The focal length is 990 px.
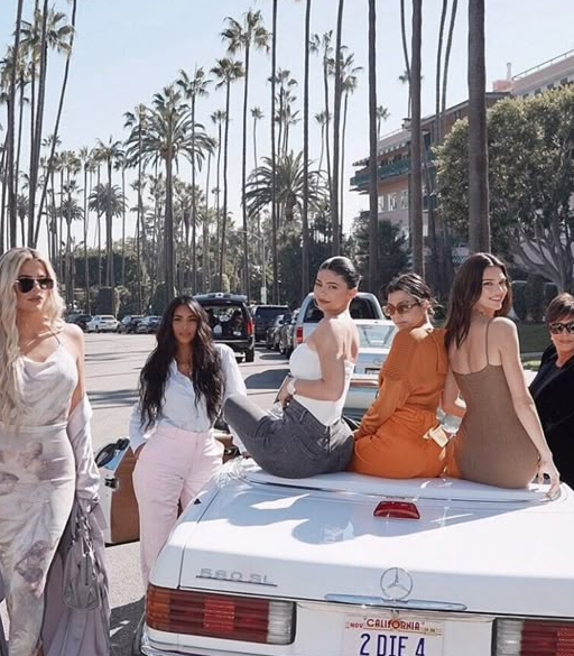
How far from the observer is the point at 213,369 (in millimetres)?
4967

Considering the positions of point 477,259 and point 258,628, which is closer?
point 258,628

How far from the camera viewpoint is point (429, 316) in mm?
4537

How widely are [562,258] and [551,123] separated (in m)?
4.91

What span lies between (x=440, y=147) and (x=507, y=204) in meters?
4.66

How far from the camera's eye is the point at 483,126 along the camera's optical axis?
54.4 ft

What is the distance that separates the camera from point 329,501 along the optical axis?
12.5ft

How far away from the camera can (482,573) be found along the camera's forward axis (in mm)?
3192

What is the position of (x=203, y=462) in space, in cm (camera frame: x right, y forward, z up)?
(-41, 486, -66)

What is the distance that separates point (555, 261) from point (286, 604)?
34756 mm

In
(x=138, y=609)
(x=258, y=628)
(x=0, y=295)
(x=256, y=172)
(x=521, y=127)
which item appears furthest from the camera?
(x=256, y=172)

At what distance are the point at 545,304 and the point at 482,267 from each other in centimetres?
3638

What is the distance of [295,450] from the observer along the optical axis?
13.4 ft

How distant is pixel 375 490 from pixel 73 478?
4.08ft

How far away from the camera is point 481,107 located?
16645 mm

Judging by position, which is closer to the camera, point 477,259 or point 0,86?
point 477,259

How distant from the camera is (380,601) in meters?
3.18

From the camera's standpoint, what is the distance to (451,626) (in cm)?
317

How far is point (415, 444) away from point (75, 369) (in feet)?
4.78

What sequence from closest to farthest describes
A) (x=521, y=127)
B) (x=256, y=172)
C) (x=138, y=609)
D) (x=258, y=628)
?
(x=258, y=628)
(x=138, y=609)
(x=521, y=127)
(x=256, y=172)

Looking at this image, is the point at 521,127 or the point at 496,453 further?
the point at 521,127

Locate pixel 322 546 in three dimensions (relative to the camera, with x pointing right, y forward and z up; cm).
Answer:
(12, 337, -75)

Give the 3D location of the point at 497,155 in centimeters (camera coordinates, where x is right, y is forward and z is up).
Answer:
(777, 3661, 638)
